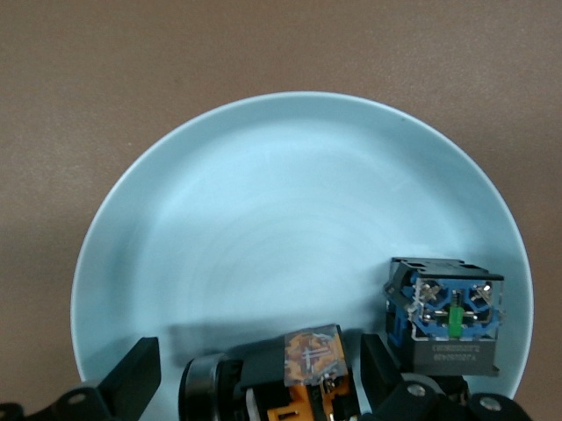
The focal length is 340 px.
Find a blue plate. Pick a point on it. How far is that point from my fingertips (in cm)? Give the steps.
Where the fingertips would meet: at (262, 343), depth ≈ 16.4 cm
Blue plate: at (262, 174), depth ≈ 14.5 cm
Forward = object depth - fingertip depth = 14.5 - 16.4 = -1.9 cm
Right of the fingertips ≈ 0.1 cm
Down from the fingertips ≈ -7.9 cm
Distance = √(forward² + right² + down²) = √((-1.9)² + 0.1² + (-7.9)²) = 8.1 cm
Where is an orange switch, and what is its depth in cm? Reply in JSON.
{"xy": [309, 367], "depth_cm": 12.6}
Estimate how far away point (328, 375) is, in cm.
12.1
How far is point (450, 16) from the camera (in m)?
0.139
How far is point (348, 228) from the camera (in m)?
0.149
